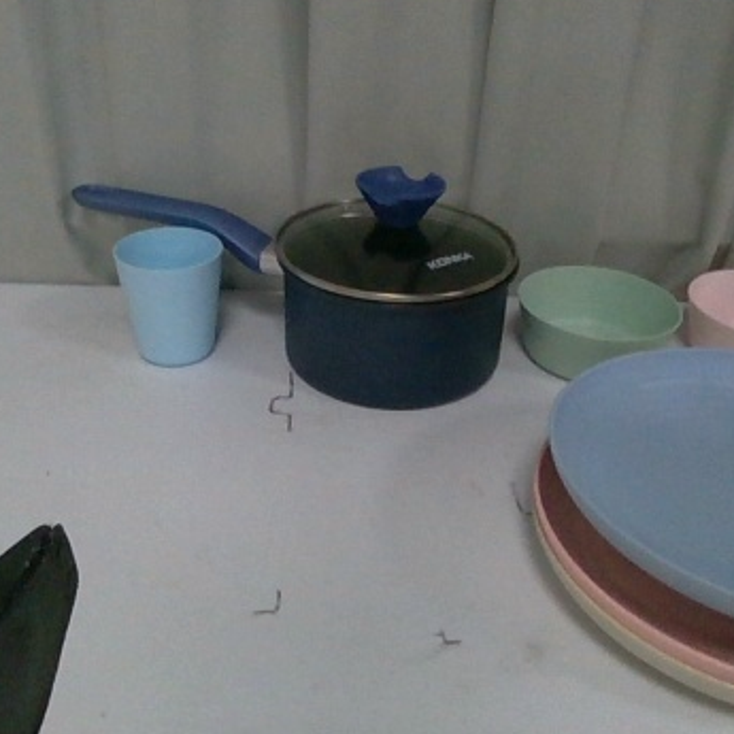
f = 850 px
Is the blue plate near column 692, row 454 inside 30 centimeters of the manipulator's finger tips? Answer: No.
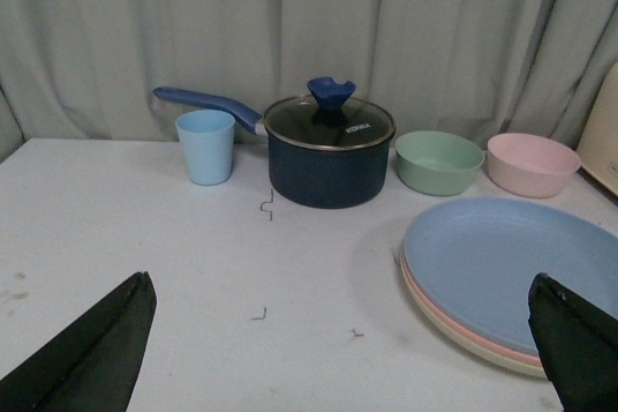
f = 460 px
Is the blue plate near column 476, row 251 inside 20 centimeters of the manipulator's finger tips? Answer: No.
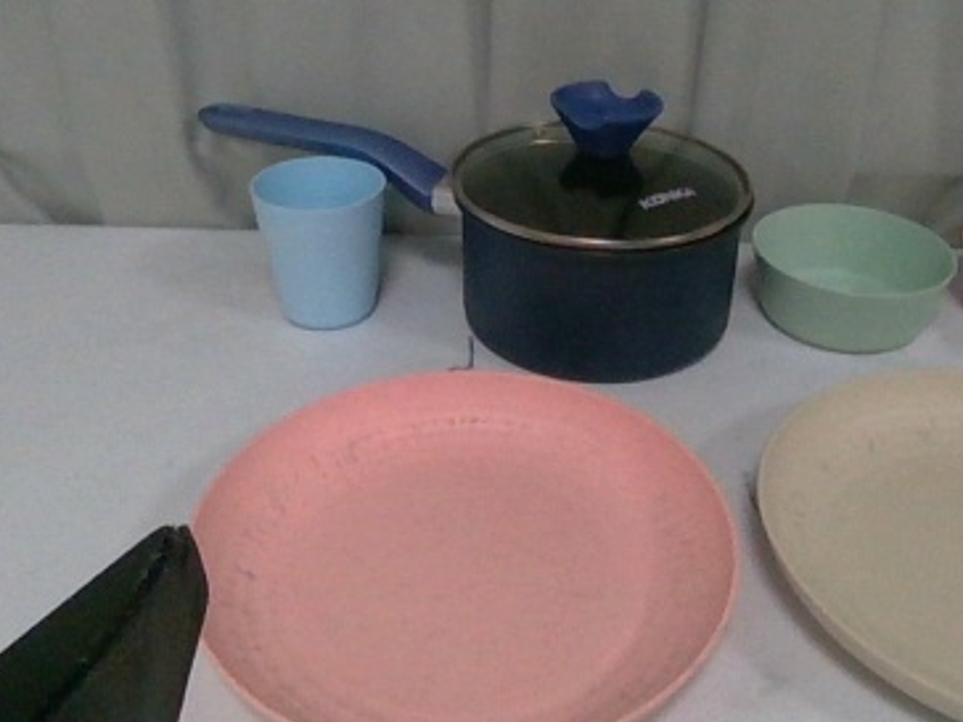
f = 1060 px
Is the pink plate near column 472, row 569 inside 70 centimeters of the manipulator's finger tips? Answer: Yes.
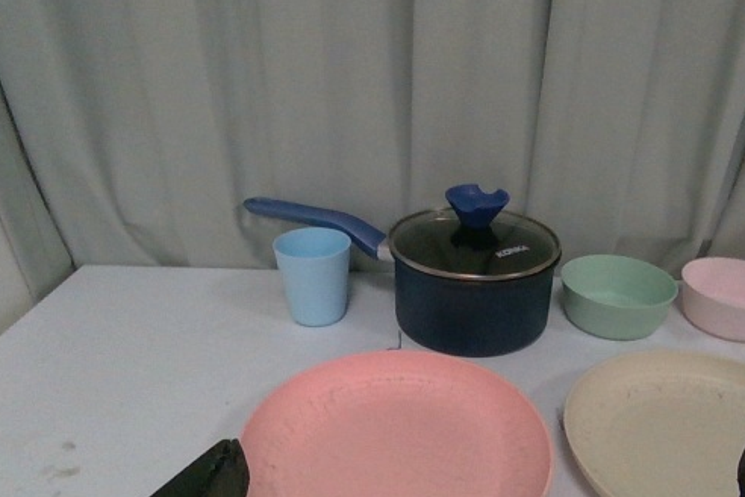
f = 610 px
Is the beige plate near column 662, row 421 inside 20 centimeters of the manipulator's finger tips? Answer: No.
